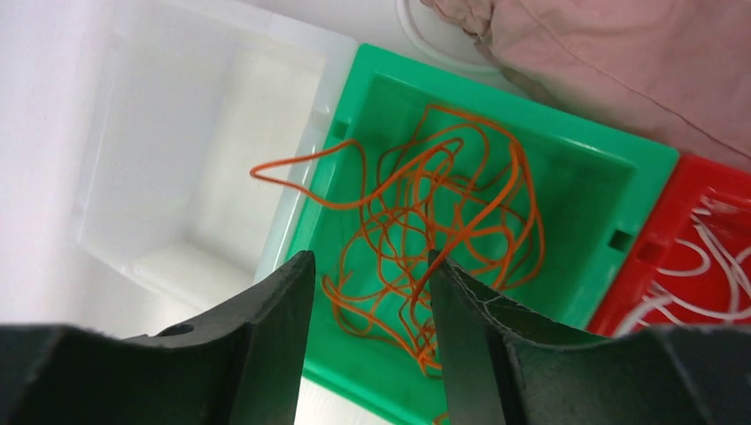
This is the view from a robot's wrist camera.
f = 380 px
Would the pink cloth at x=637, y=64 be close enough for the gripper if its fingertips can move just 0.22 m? yes
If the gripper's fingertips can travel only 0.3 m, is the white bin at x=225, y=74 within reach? yes
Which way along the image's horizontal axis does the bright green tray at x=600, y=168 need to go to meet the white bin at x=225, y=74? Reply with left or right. left
